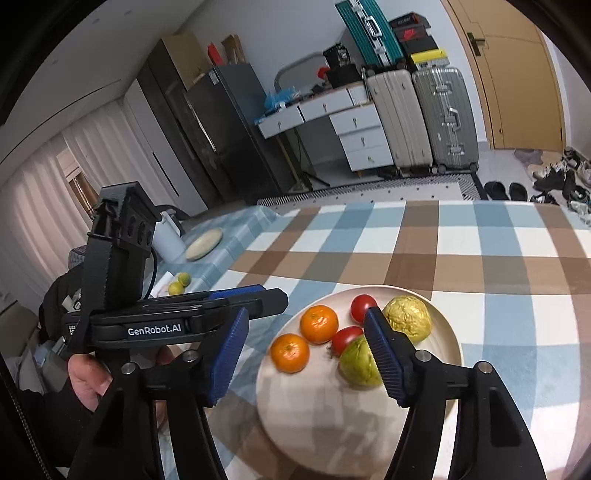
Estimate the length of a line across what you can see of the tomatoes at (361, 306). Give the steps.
Real size ≈ 3.2 cm
Edge pixels: (351, 318), (371, 296)
Size in pixels = √((371 - 351)² + (318 - 296)²) = 30 px
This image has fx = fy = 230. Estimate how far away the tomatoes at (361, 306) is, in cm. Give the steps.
Distance from the camera = focal length · real size / size in pixels = 230 · 3.2 / 30 = 24.5 cm
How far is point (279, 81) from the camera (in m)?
1.69
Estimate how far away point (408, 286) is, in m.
0.26
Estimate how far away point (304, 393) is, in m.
0.20
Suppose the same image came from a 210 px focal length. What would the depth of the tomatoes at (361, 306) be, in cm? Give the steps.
Distance from the camera = focal length · real size / size in pixels = 210 · 3.2 / 30 = 22.4 cm
